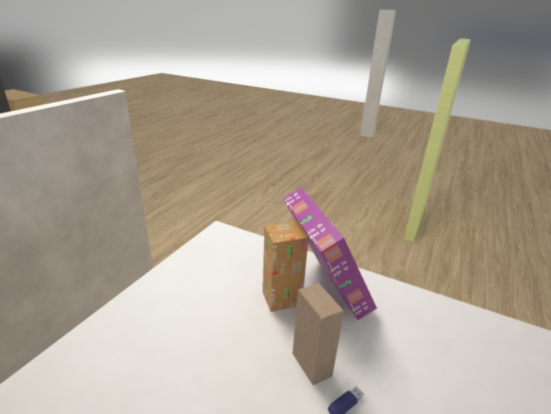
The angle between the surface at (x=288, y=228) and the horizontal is 0°.
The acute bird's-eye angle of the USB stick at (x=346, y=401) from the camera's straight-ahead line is 52°.
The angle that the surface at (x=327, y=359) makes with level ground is 90°.
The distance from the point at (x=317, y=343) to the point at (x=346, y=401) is 7 cm.
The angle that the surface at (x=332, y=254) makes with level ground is 90°.
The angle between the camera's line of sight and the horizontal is 29°.
